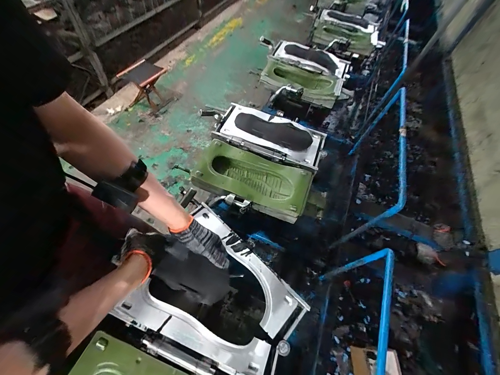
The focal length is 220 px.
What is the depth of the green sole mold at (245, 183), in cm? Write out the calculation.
Opposite edges: (197, 161), (307, 199)
True size ~ 38.0 cm
Apparent size = sqrt((307 - 197)**2 + (199 - 161)**2) = 116 px
Depth = focal length * true size / apparent size = 220 * 38.0 / 116 = 72.1 cm
